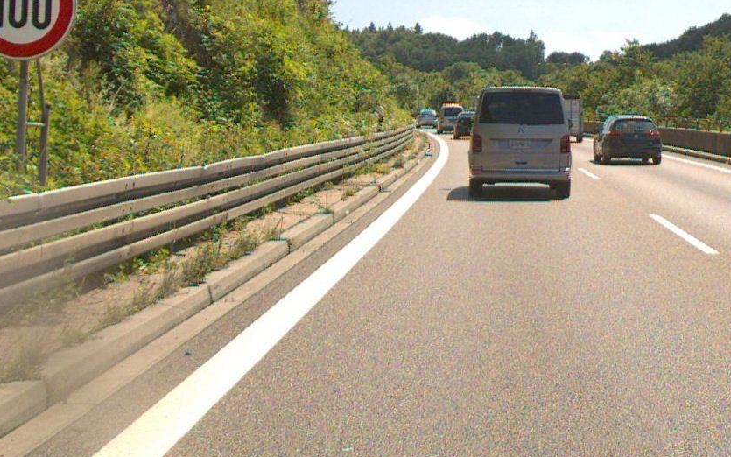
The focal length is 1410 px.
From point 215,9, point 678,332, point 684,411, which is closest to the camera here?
point 684,411

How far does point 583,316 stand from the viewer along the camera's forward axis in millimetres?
10691

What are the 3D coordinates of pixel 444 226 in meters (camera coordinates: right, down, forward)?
(1.05, -0.02, 18.99)

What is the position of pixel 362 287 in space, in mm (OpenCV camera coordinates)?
(-19, 489, 12493)

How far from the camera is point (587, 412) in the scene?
7301 millimetres

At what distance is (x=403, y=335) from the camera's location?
9855 mm

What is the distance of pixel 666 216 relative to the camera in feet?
68.5

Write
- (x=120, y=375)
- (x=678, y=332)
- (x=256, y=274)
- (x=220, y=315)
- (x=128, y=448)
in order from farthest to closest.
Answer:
(x=256, y=274)
(x=220, y=315)
(x=678, y=332)
(x=120, y=375)
(x=128, y=448)

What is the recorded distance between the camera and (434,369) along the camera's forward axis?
855 cm

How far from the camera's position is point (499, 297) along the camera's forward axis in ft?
39.0

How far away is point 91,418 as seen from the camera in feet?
24.2

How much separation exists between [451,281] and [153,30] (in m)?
14.7

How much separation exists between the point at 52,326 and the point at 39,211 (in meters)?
0.76

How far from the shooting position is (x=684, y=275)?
1343 cm

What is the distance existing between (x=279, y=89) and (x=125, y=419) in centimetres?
2536

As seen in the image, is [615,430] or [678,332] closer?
[615,430]

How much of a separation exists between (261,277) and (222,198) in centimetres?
222

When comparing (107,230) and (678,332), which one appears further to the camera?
(107,230)

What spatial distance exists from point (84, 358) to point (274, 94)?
80.1 ft

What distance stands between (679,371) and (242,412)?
8.88 ft

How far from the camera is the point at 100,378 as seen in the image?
8.47 meters

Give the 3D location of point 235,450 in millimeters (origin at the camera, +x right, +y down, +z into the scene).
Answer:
(-589, 966, 6742)

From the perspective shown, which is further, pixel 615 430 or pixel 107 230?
pixel 107 230
